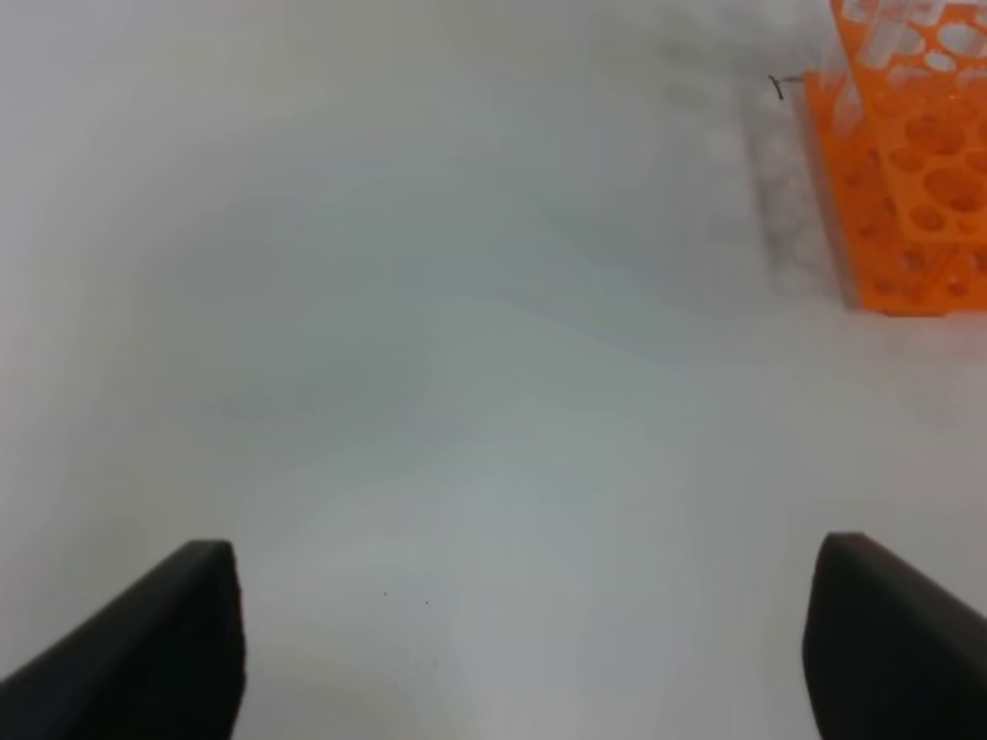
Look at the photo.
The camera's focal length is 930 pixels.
I need the distance between the fingertips and the rack at [912, 170]. Use centimeters.
=> 37.0 centimeters
